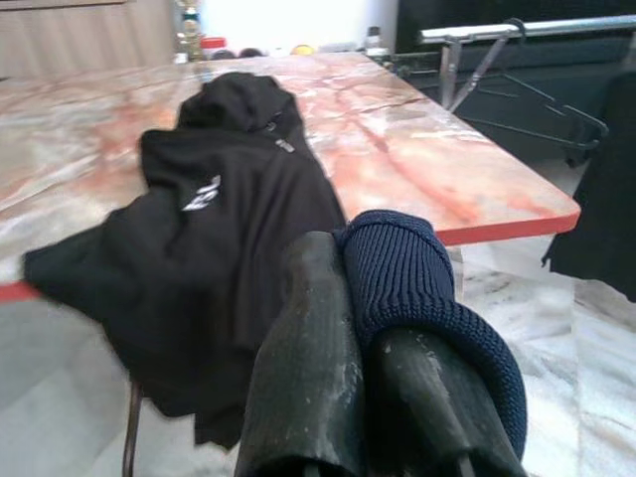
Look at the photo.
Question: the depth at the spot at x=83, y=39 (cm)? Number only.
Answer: 102.4

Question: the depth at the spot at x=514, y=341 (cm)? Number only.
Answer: 117.5

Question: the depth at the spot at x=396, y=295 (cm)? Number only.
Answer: 6.3

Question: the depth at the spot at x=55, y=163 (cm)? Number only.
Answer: 45.4

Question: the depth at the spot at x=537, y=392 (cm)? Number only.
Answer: 103.2

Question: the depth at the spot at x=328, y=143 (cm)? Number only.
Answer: 46.2

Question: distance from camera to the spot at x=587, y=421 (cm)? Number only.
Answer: 95.5

